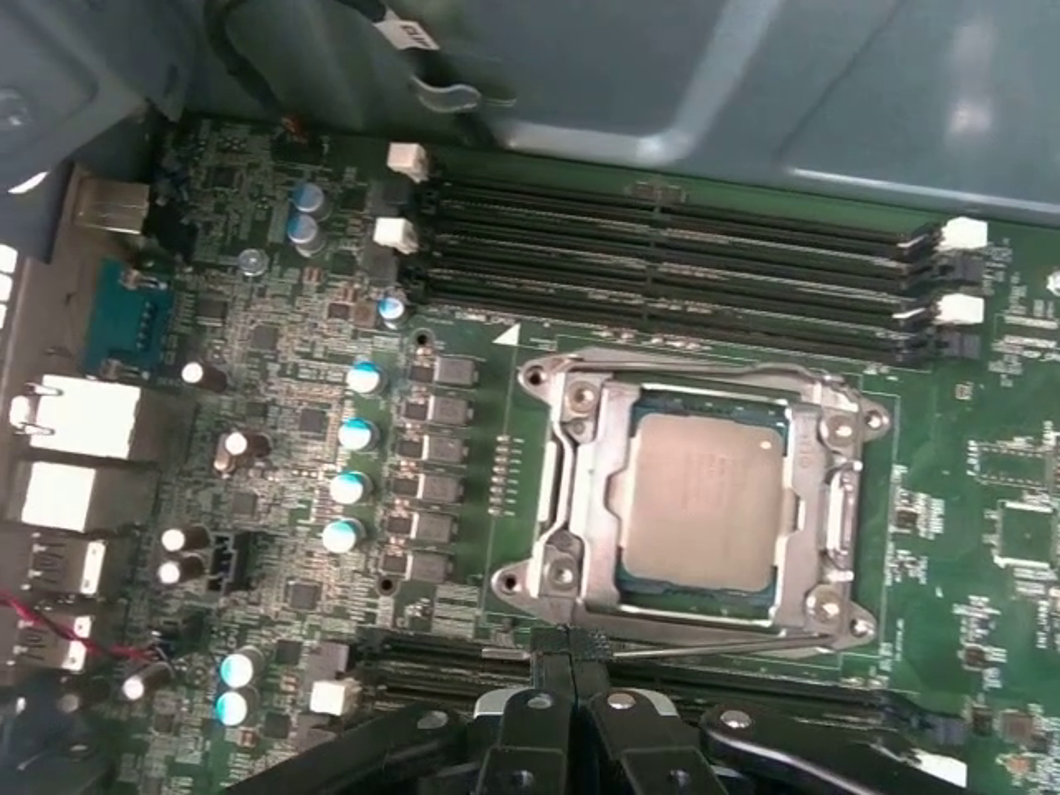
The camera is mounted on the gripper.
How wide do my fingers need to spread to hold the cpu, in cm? about 4.6 centimetres
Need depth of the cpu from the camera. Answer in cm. about 17.2 centimetres
